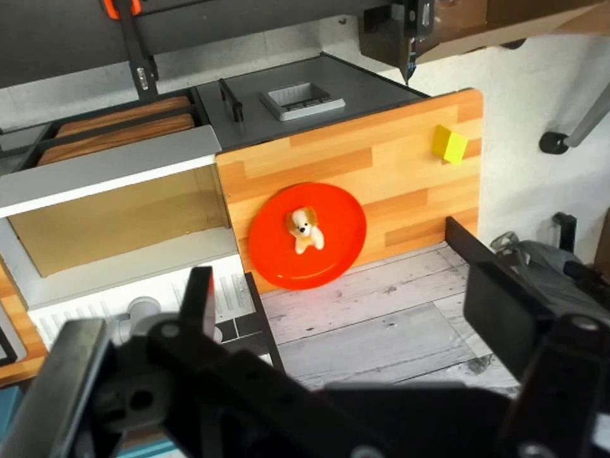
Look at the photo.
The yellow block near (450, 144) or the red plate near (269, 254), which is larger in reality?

The red plate.

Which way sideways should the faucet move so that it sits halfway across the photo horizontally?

Right.

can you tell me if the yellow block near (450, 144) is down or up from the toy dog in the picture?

Up.

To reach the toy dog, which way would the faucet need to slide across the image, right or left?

Right.

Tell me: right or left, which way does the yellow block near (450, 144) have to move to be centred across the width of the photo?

Left.

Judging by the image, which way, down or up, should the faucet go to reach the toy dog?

Up.

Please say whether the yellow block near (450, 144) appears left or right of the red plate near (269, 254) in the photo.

Right.

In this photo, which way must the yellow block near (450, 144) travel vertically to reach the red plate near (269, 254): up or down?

Down.

